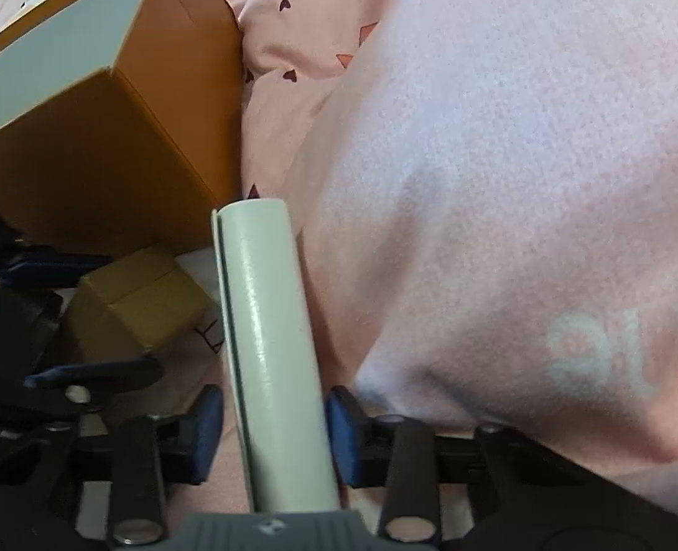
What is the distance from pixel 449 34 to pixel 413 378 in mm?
98

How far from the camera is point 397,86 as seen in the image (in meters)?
0.133

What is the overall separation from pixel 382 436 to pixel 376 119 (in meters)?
0.093

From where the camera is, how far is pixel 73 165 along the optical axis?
0.596 feet

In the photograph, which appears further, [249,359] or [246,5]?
[246,5]

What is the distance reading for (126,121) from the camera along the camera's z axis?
16.9 centimetres

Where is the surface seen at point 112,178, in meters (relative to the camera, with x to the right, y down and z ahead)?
(-0.104, -0.046, 0.193)

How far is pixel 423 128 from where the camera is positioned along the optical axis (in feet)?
0.386

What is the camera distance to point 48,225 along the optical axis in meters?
0.212

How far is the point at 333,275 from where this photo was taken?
14.5cm

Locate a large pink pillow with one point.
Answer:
[564,148]

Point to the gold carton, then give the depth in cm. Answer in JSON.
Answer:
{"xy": [139, 311], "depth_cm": 18.4}

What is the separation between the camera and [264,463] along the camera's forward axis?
0.373 feet

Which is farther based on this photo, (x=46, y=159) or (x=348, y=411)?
(x=46, y=159)

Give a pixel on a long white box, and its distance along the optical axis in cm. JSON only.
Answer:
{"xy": [269, 339], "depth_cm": 12.5}

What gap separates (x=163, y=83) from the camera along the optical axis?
186 mm

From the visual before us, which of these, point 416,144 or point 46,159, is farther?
point 46,159

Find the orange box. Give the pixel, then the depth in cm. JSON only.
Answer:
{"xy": [107, 148], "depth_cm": 17.8}

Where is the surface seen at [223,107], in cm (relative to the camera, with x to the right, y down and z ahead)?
(-6.4, -9.7, 24.9)

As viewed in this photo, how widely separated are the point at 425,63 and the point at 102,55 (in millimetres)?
319

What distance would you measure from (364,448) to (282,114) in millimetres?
192
